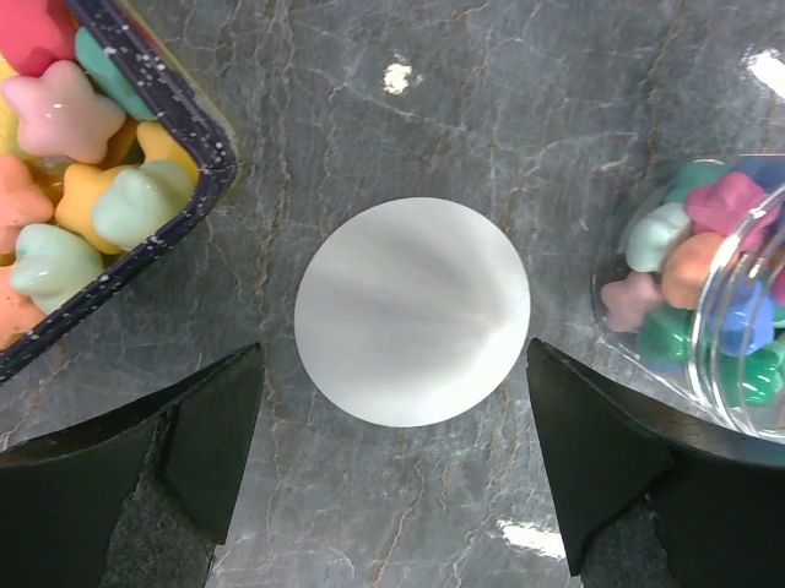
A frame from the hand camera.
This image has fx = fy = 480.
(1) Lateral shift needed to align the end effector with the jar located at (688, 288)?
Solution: 3.4 inches to the right
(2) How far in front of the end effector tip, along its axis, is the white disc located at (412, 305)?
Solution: 0.7 inches
